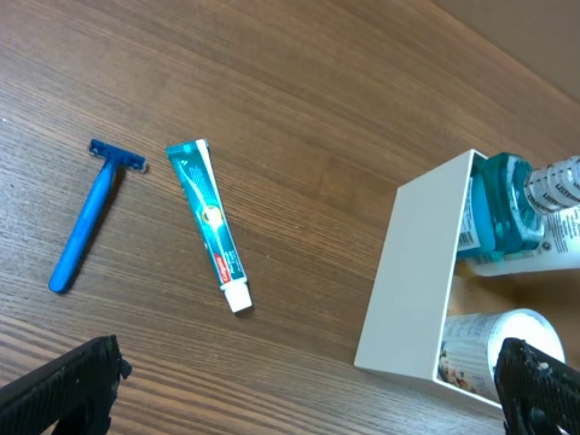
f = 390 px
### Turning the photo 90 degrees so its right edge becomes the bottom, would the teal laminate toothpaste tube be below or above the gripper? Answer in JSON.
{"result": "above"}

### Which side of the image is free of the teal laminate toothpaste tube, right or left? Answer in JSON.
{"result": "right"}

